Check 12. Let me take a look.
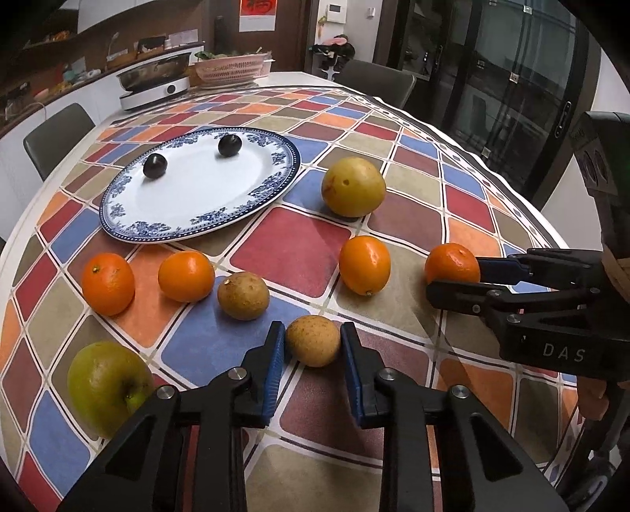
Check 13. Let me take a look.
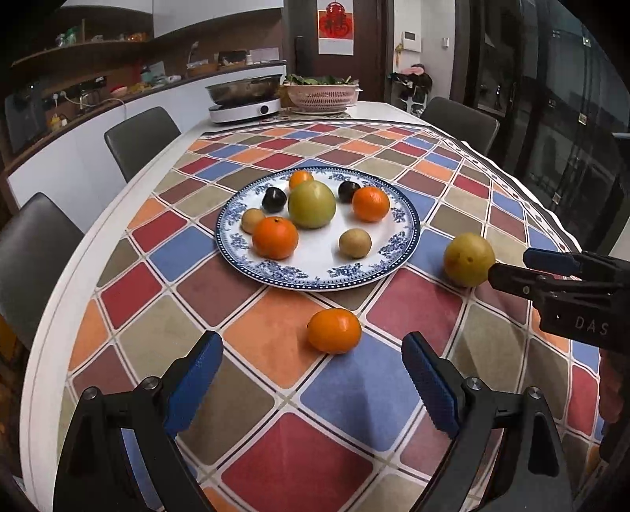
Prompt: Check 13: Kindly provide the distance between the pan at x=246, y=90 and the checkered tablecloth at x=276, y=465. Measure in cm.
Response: Straight line: 81.2 centimeters.

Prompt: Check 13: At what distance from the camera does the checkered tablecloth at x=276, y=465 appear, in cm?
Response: 10.6 centimeters or so.

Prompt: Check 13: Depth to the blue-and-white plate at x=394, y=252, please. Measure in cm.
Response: The camera is 20.8 centimeters from the blue-and-white plate at x=394, y=252.

